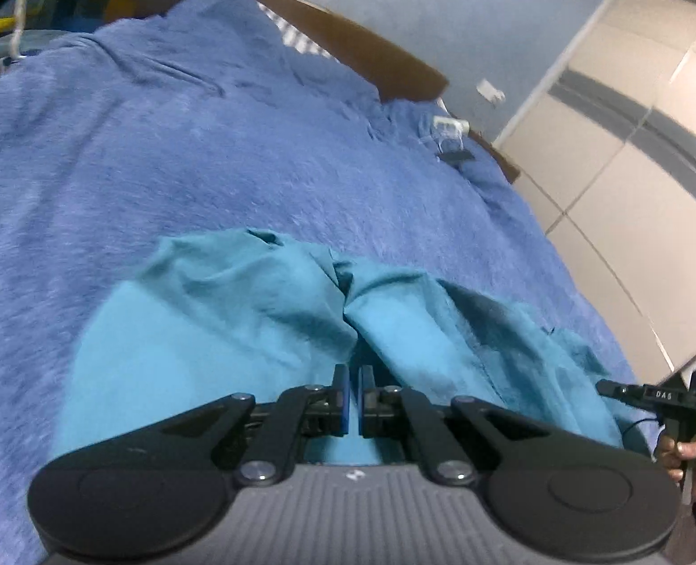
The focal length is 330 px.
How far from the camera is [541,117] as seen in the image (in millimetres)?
1657

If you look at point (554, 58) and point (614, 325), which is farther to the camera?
point (554, 58)

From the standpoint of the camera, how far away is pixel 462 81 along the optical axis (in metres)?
1.675

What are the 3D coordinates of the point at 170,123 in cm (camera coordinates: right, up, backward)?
(-28.6, 25.8, -43.4)

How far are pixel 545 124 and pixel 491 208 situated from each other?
1242mm

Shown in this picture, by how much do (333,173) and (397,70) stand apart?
1.473 metres

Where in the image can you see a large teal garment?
[240, 317]

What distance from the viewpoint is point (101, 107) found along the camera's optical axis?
1.187 ft

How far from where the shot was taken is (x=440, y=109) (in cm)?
151.1

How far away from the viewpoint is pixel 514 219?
3.059 ft

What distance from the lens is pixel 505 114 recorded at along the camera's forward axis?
1.830 metres

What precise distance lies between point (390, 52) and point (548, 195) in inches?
46.01

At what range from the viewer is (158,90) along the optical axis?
493mm

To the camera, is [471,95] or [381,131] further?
[471,95]

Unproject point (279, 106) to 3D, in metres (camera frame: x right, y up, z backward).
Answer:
(-0.186, 0.480, -0.796)

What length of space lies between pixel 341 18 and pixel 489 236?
4.701ft

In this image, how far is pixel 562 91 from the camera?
1.508 m

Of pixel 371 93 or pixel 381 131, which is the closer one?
pixel 381 131

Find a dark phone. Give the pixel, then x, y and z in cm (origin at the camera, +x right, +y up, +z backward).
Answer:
(457, 156), at (44.3, 51.7, -122.9)
